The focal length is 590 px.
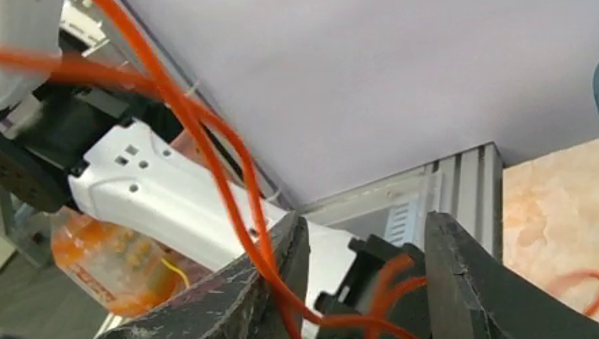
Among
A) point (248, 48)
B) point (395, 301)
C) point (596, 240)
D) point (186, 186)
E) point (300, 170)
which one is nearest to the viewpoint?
point (395, 301)

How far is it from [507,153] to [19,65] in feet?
1.653

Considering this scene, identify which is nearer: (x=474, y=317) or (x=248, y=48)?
(x=474, y=317)

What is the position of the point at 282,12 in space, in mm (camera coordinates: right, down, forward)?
(-16, -168, 630)

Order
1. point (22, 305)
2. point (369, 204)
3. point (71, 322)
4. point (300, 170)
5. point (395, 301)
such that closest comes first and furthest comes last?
point (395, 301) < point (369, 204) < point (300, 170) < point (71, 322) < point (22, 305)

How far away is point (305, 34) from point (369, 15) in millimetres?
76

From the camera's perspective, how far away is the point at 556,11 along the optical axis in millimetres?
542

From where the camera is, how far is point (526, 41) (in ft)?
1.872

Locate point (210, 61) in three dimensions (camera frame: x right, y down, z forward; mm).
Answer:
(-100, -126, 697)

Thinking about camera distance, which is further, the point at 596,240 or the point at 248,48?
the point at 248,48

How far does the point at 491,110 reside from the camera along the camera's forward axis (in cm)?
63.6

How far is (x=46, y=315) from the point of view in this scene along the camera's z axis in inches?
122.35

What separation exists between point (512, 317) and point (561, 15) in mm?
548

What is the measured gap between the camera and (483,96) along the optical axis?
626mm

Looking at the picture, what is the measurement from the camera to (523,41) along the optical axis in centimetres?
57.3

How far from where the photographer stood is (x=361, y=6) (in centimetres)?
60.0

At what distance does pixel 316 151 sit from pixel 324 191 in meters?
0.069

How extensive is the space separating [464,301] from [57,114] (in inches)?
15.24

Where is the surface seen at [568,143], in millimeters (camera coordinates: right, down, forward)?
(306, -30, 630)

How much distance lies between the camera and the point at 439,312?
0.366 ft

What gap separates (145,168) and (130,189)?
0.017m

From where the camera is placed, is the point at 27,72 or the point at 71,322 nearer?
the point at 27,72

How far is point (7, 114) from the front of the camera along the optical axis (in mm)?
417
